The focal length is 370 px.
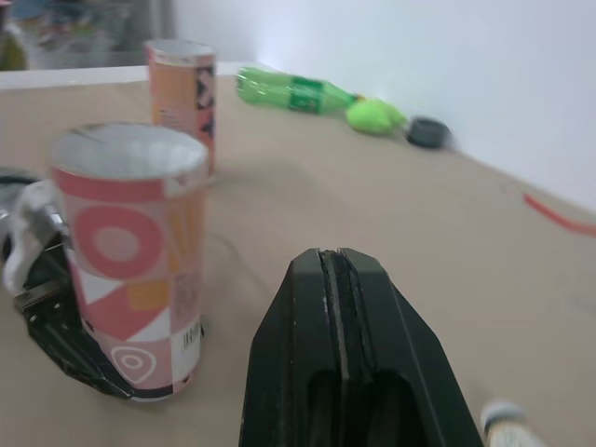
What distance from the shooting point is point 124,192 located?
0.460ft

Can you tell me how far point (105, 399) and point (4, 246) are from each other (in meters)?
0.123

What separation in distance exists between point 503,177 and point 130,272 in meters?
0.557

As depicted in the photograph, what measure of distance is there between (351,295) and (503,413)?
0.653 ft

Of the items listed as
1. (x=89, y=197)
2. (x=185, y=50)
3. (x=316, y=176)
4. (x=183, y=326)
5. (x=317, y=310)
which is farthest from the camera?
(x=316, y=176)

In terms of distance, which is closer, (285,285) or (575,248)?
(285,285)

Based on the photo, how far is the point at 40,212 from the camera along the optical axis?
19.4cm

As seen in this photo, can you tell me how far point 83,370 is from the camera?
19.2cm

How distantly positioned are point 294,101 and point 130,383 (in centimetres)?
56.4

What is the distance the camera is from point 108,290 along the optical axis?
164 millimetres

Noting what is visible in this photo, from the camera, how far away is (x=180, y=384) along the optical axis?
0.211 metres

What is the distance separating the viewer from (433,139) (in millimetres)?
611

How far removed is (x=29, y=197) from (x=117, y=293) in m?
0.084

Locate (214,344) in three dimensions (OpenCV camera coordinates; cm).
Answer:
(-5.8, 8.1, 24.5)

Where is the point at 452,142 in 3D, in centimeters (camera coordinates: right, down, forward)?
(26.1, -14.0, 62.8)

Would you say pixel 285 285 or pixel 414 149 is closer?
pixel 285 285

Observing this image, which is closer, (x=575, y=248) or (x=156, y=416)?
(x=156, y=416)

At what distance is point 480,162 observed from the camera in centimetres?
58.8

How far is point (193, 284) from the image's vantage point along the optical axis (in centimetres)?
18.6

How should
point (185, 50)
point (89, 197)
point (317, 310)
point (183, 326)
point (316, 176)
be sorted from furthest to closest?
point (316, 176)
point (185, 50)
point (183, 326)
point (89, 197)
point (317, 310)

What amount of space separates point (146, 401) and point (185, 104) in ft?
0.875

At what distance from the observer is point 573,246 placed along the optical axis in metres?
0.415

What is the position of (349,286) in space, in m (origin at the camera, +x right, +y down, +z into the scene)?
(0.010, 0.012, 0.073)
